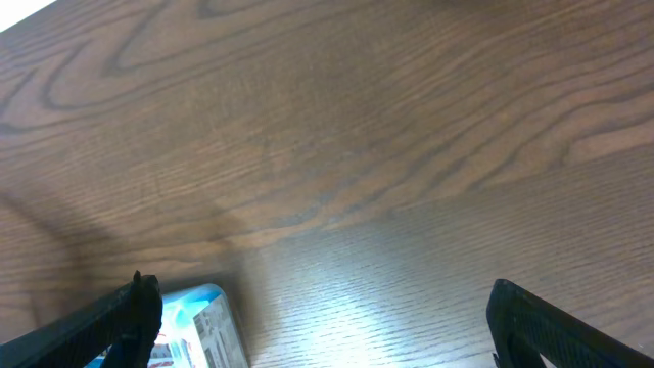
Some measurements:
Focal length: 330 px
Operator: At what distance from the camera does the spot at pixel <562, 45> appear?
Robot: 27.1 cm.
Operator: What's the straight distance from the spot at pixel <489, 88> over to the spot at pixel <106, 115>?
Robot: 41.3 cm.
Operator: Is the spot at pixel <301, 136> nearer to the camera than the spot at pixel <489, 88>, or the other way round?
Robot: The spot at pixel <489, 88>.
